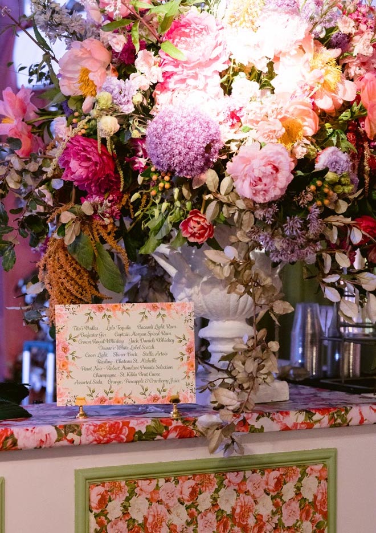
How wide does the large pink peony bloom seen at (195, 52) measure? ~0.5ft.
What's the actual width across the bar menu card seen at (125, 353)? ~0.8ft.
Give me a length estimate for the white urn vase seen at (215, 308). ~1.2ft.
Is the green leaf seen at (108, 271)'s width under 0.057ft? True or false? False.
